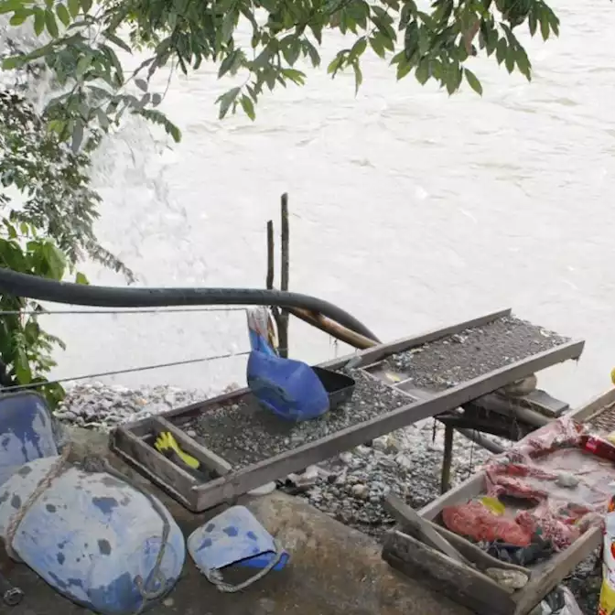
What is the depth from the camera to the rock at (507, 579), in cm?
306.1
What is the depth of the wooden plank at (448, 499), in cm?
365.2
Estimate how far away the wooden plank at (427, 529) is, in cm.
328.7
